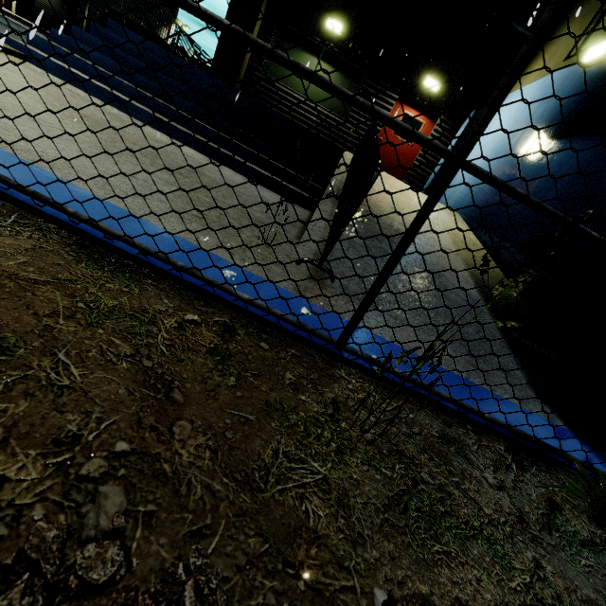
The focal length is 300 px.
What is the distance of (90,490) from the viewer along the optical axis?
0.67 m

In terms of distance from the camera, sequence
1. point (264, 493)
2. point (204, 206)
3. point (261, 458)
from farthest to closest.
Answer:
point (204, 206) → point (261, 458) → point (264, 493)

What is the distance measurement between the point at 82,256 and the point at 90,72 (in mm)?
7137

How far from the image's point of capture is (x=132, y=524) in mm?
657

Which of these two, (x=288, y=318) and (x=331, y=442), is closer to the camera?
(x=331, y=442)

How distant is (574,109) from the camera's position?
5.71m

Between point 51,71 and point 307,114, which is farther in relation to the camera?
point 307,114

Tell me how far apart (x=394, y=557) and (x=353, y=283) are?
2.13 meters

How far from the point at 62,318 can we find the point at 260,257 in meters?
1.50

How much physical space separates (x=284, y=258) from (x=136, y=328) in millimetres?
1646

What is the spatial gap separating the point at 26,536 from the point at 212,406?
1.66 ft

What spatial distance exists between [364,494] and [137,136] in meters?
5.19

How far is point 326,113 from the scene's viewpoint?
32.8 feet

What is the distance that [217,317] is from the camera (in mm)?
1479

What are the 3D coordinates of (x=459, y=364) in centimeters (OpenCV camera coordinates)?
(125, 49, 242)

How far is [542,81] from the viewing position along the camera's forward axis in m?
7.31

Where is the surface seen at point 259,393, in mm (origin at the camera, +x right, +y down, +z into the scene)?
(-167, 350, 1174)

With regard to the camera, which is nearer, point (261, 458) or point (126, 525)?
point (126, 525)

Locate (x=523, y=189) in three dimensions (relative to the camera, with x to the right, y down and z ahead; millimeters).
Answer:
(4385, -2254, 6035)

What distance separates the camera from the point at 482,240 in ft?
21.5

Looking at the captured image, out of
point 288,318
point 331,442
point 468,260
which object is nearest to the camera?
point 331,442

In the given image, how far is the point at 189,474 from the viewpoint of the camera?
0.80m

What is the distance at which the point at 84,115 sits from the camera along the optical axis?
3.87 m
